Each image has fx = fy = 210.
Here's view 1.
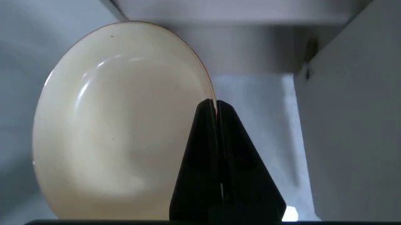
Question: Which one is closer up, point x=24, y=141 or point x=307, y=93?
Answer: point x=307, y=93

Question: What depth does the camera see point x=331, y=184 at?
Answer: 421 millimetres

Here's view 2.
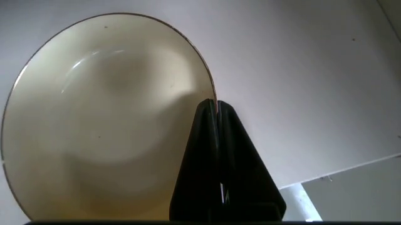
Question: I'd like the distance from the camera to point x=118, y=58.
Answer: 181 millimetres

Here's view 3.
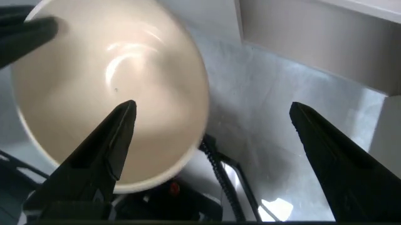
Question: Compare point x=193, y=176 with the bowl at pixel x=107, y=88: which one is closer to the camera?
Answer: the bowl at pixel x=107, y=88

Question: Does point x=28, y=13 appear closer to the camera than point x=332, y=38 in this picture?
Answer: yep

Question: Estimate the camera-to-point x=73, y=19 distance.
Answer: 167 millimetres

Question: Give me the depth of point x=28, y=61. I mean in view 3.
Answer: 170 millimetres

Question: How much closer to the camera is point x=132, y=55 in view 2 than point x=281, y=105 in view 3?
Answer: 501 millimetres

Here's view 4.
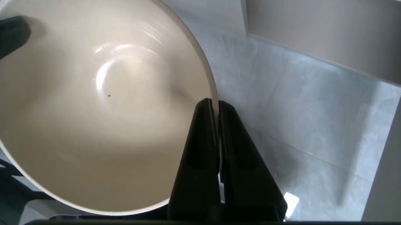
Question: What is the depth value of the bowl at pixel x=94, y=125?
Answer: 197 millimetres

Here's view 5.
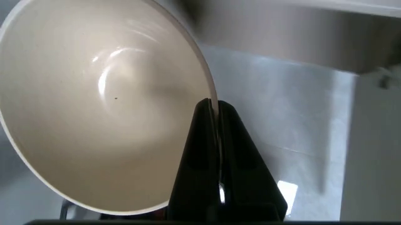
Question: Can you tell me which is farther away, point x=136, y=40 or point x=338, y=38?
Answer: point x=338, y=38

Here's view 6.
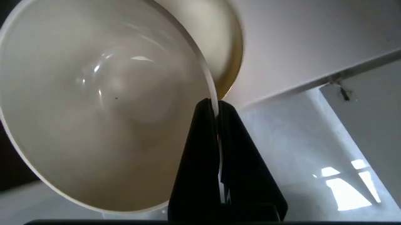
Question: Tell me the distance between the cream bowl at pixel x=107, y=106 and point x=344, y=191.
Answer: 647 millimetres

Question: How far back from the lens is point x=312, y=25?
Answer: 229 millimetres

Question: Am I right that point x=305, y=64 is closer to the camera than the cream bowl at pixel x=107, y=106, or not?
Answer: nope

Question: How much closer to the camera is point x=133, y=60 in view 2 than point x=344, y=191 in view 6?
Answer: 377 millimetres

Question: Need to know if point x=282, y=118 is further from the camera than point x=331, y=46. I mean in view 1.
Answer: yep

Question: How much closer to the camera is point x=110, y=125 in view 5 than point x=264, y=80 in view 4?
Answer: 471 millimetres

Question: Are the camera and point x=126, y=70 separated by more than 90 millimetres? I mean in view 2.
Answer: yep

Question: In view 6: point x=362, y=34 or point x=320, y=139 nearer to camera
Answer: point x=362, y=34

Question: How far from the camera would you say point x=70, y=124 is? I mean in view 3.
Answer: 202 millimetres

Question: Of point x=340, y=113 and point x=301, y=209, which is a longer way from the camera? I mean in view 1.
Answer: point x=301, y=209

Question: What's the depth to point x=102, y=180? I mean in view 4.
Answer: 175 millimetres

